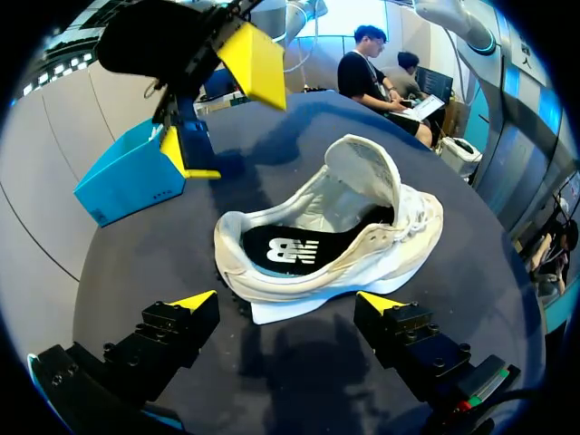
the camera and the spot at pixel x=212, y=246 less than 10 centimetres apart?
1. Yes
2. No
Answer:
2
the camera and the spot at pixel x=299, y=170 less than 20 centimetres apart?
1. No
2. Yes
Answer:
1
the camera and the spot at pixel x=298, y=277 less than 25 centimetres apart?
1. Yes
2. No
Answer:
1
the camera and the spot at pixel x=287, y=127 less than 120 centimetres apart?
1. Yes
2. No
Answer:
1
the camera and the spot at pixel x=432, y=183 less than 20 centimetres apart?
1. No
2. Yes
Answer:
1
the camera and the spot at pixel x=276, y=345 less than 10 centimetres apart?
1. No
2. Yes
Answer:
1
